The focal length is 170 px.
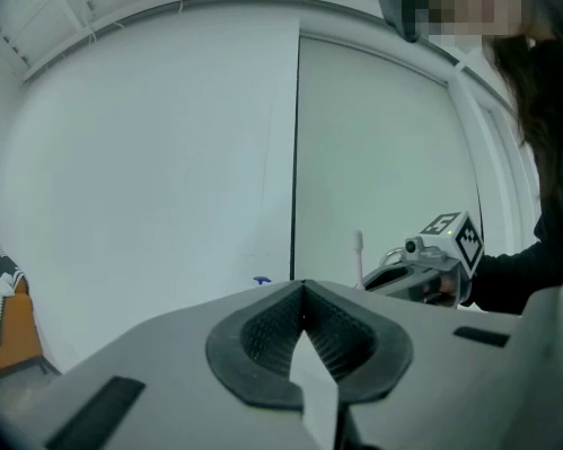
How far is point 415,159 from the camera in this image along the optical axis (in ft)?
2.592

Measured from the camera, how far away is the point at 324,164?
2.429 feet

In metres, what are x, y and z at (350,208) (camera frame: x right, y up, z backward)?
(0.312, 0.073, -0.729)

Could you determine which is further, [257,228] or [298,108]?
[298,108]

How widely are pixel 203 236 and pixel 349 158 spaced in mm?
722

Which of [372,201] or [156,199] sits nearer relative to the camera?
[156,199]

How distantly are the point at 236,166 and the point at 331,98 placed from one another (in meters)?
0.717

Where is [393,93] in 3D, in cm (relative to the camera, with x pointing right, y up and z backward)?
(78.7, 93.7, -83.5)

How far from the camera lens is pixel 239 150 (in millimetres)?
558

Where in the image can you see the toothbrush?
[358, 255]

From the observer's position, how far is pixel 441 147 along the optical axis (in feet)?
2.712

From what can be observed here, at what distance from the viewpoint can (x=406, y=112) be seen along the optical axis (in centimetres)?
82.6

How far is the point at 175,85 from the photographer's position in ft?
1.905

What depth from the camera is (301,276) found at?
2.232 feet

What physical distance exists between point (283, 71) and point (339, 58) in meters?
0.680

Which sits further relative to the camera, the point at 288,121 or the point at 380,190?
the point at 380,190

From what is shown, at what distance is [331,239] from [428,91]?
5.328ft

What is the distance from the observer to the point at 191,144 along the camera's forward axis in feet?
1.833
